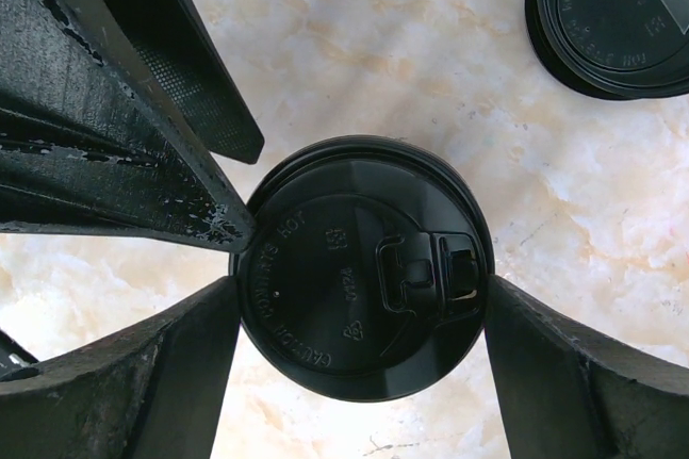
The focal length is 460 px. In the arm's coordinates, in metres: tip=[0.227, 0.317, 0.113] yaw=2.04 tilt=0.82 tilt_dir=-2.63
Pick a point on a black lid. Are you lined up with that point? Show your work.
Black lid: at (364, 266)
Going straight down, the gripper lands at: (360, 284)
Offset right in the picture ≈ 0.002 m
Offset up in the picture ≈ 0.006 m
Picture right, in the arm's axes = (cos(yaw), sin(yaw)) = (cos(2.04), sin(2.04)) = (-0.452, 0.892)
Picture up, in the arm's axes = (-sin(yaw), cos(yaw)) = (-0.892, -0.452)
Move = offset right * picture right + offset up * picture up = 0.002 * (-0.452, 0.892) + 0.006 * (-0.892, -0.452) = (-0.006, -0.001) m
Target = tip + move = (0.227, 0.317) + (-0.006, -0.001) = (0.221, 0.316) m
Length of the move = sqrt((-0.006)^2 + (-0.001)^2) = 0.006 m
Lined up (within 0.02 m)? 0.006 < 0.02, so yes
